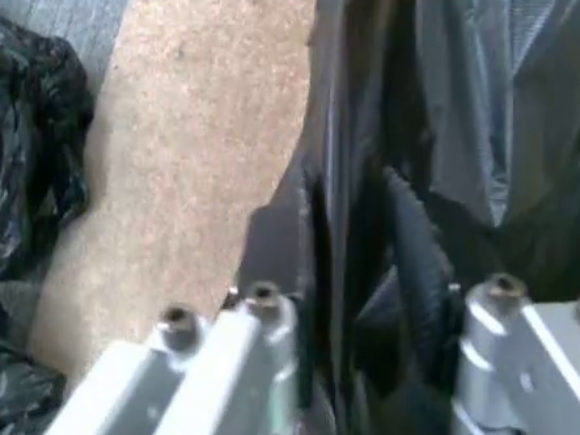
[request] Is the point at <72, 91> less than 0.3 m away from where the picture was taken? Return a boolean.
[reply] false
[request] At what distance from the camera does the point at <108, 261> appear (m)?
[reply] around 0.539 m
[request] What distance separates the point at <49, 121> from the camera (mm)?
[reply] around 538 mm
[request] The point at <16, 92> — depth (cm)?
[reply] around 49.1 cm
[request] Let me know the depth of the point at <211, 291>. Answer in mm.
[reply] around 484 mm
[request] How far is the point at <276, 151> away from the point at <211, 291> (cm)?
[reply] around 14.2 cm
